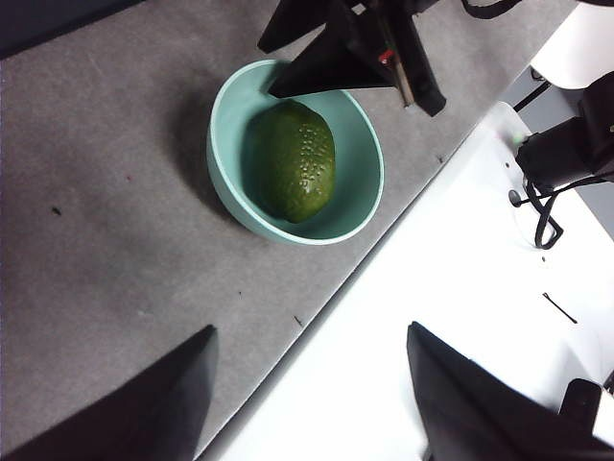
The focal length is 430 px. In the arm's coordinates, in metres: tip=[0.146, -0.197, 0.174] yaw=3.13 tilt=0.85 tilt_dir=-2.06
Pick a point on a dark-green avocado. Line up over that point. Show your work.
Dark-green avocado: at (293, 161)
Where the gripper would land: (191, 370)
Error right in the picture: about 0.037 m
Error up in the picture: about 0.118 m
Picture right, in the arm's axes = (cos(yaw), sin(yaw)) = (cos(3.13), sin(3.13)) = (-1.000, 0.012)
Picture up, in the arm's axes = (-sin(yaw), cos(yaw)) = (-0.012, -1.000)
Move = error right * picture right + error up * picture up = 0.037 * (-1.000, 0.012) + 0.118 * (-0.012, -1.000) = (-0.038, -0.118) m
New position = tip + move = (0.146, -0.197) + (-0.038, -0.118) = (0.108, -0.315) m
Length of the move = sqrt((-0.038)^2 + (-0.118)^2) = 0.124 m
Lined up already (within 0.02 m)? 0.124 >= 0.02, so no
